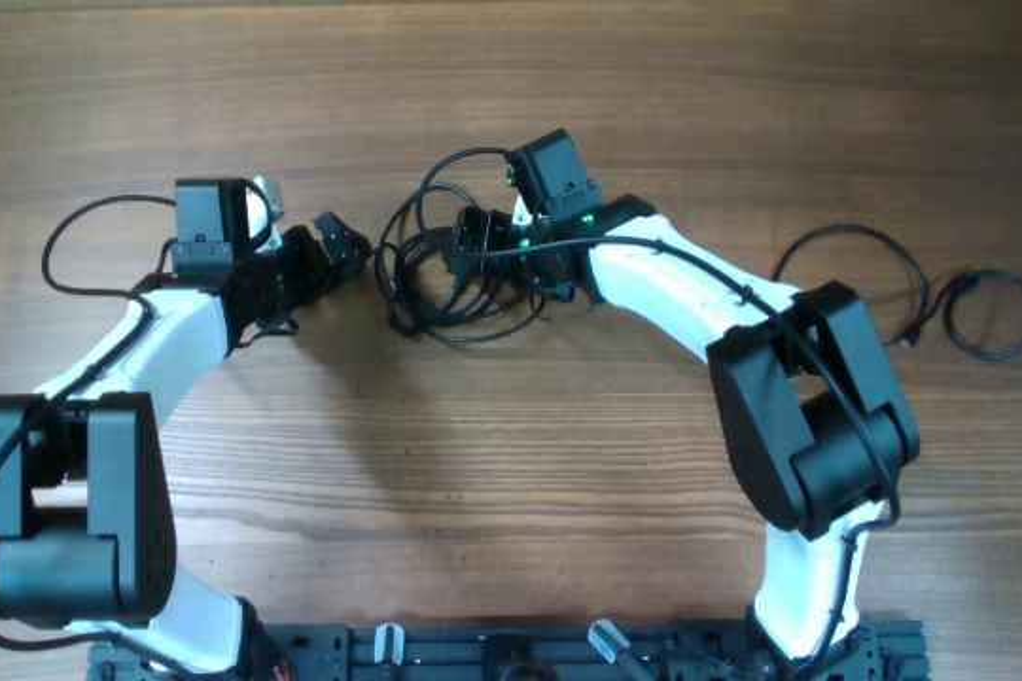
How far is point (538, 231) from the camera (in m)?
0.79
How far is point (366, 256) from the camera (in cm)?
86.6
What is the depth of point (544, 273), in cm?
79.9
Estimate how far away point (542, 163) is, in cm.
71.9
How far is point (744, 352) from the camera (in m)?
0.49
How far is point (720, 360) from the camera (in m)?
0.49
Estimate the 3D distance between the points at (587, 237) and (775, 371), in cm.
21.4
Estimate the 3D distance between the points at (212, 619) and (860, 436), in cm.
46.7
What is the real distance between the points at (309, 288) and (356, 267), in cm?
4.9
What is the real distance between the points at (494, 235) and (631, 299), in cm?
22.3
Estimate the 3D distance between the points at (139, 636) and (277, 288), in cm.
33.8
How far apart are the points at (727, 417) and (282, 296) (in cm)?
43.8
